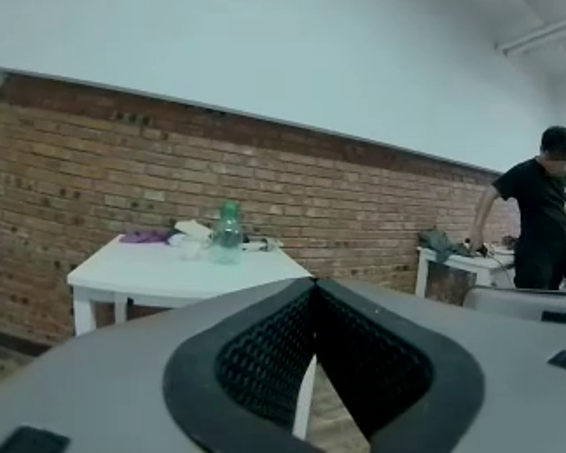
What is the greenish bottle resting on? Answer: It is resting on a white table.
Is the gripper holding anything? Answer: No, nothing can be seen between the gripper's fingers.
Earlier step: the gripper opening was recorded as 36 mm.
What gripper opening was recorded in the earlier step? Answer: 36 mm
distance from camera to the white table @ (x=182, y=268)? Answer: 38.6 inches
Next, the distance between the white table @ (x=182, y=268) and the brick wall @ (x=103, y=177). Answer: 26.1 inches
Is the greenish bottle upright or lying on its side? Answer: The greenish bottle is upright.
